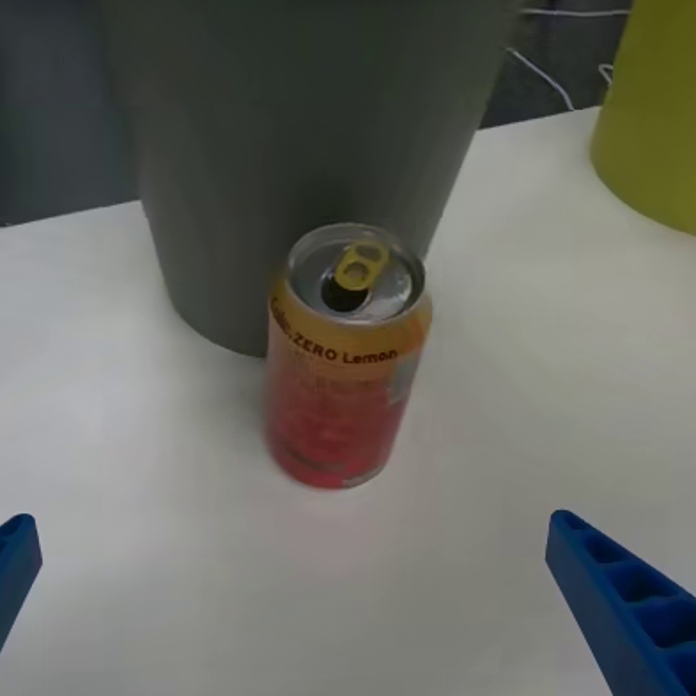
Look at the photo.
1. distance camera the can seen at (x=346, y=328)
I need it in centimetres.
about 25.1 cm
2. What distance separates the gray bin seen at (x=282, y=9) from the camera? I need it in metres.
about 0.219 m
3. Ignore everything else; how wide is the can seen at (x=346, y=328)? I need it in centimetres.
about 5.9 cm
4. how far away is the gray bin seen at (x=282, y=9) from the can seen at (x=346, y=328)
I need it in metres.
about 0.108 m
